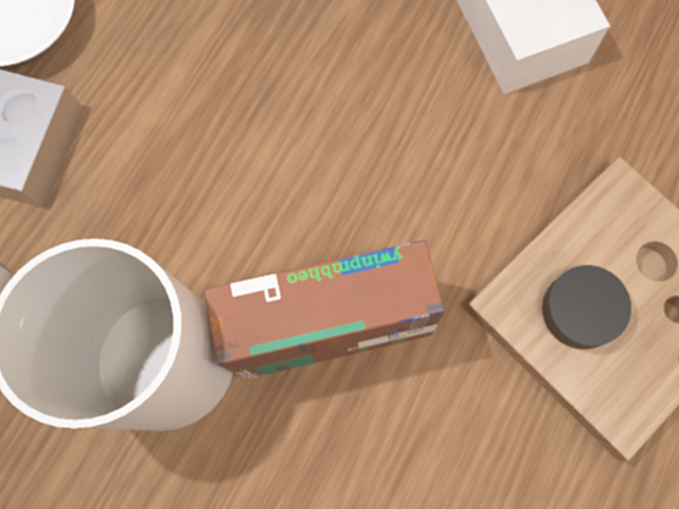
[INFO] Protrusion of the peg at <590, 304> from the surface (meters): 0.017
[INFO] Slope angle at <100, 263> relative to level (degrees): 90
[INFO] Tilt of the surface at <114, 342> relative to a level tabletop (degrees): 0
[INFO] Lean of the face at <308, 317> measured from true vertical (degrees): 90
